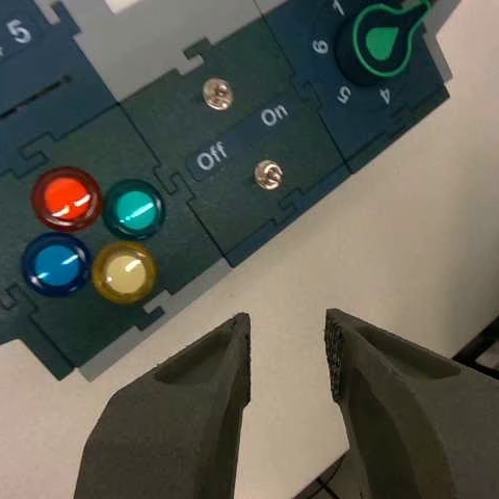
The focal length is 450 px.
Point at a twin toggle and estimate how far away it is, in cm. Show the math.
Location: (216, 95)
Opposite edges: (218, 77), (218, 110)
Span in pixels = 110 - 77 = 33 px
Real span ≈ 1.8 cm
Distance = focal length · real span / span in pixels = 450 · 1.8 / 33 = 24.5 cm
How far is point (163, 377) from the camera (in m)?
0.091
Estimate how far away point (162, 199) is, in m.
0.246
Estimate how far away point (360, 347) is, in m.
0.108
